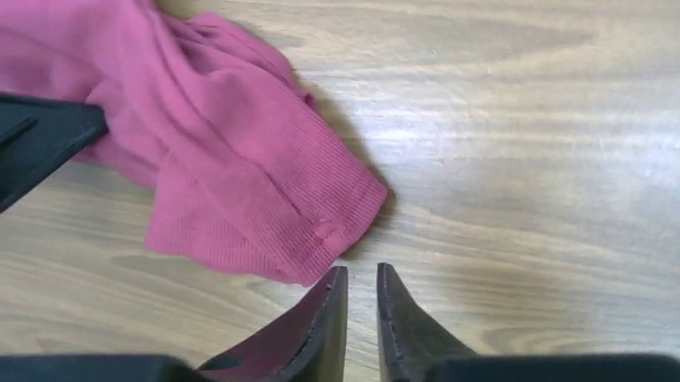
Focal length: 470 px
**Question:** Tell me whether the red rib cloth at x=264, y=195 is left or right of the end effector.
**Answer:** Left, I think.

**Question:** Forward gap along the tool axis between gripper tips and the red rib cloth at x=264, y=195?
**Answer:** Something like 5.9 centimeters.

